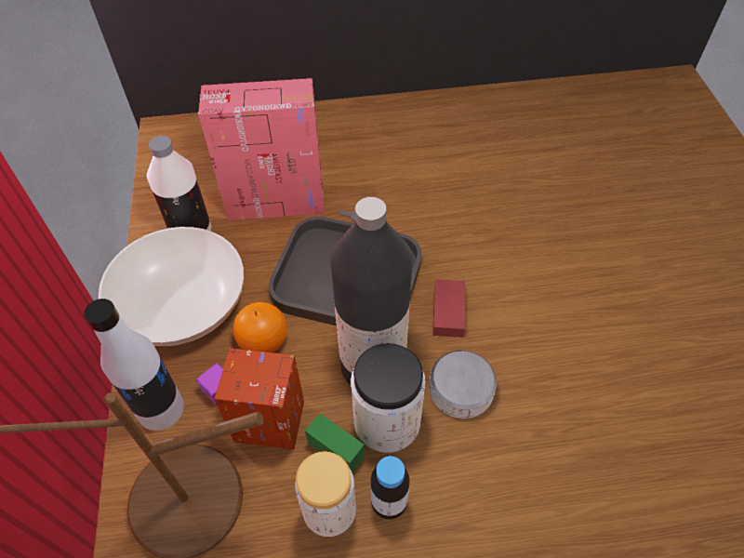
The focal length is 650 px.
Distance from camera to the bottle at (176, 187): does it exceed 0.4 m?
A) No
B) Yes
B) Yes
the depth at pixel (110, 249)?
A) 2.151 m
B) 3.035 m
A) 2.151 m
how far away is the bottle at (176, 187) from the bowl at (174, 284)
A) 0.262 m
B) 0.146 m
B) 0.146 m
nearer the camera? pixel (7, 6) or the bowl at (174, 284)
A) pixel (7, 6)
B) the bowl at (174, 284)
B) the bowl at (174, 284)
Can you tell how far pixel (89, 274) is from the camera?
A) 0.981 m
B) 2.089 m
B) 2.089 m
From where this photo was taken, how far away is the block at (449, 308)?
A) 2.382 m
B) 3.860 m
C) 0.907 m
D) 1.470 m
C) 0.907 m
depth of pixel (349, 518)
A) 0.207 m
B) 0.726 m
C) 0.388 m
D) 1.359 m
B) 0.726 m
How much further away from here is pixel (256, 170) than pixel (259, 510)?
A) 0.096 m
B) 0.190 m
B) 0.190 m
